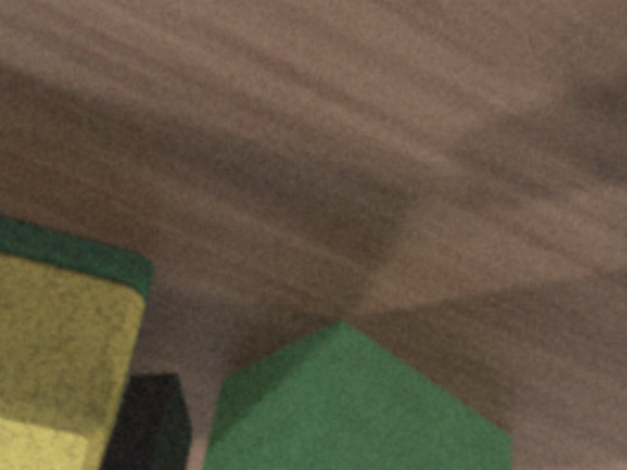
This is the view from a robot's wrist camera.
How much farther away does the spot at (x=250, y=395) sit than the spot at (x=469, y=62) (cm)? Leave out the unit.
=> 5.2
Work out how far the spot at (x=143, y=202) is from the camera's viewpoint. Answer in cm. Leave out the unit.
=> 15.6
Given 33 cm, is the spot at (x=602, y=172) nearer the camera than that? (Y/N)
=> Y
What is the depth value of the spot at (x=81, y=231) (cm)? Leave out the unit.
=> 16.3
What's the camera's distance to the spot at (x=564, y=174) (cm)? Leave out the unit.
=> 13.9
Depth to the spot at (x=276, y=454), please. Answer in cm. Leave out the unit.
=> 16.3
